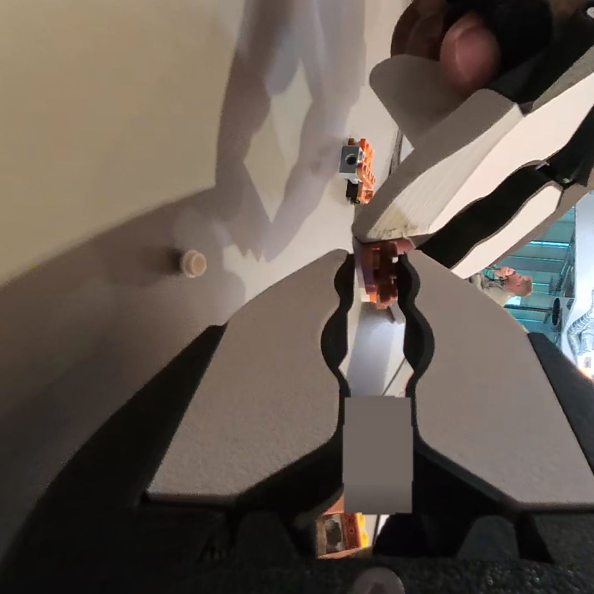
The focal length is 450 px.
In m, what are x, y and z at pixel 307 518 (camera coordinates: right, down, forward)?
(0.003, 0.037, 0.077)

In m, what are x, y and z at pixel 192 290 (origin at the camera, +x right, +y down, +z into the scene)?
(-0.029, -0.002, 0.144)

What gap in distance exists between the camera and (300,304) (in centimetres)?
10.4

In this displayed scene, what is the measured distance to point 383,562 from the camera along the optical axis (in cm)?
5.3

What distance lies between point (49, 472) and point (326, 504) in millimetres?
64

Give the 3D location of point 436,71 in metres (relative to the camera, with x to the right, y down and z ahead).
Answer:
(0.048, -0.077, 0.143)

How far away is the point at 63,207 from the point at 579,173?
0.179m

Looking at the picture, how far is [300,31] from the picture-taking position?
188mm

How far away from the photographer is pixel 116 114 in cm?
11.1

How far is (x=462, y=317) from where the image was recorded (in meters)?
0.095

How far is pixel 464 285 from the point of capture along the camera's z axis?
10.5 cm

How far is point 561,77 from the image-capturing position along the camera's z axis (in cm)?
11.0

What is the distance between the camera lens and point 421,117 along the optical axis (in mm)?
134

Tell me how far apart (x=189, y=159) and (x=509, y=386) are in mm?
107

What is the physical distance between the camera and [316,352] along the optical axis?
0.294 feet
